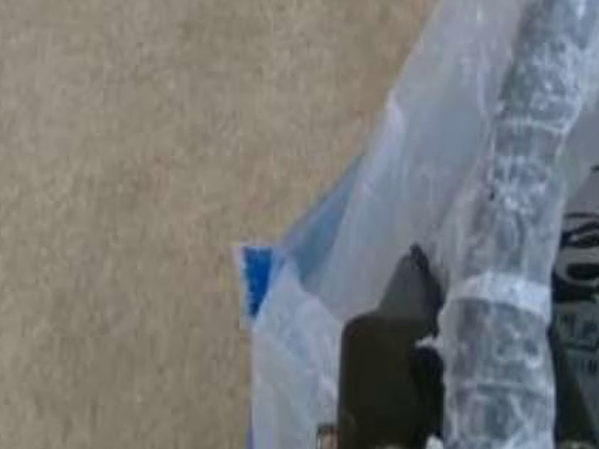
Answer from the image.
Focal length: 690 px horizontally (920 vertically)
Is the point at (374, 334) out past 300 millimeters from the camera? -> no
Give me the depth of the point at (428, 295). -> 142 millimeters
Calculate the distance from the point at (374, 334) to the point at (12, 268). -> 323 millimeters
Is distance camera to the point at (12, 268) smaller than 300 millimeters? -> no
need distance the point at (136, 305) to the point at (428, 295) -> 281 millimeters
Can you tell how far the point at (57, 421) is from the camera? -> 375 millimeters
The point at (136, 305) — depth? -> 396 millimeters
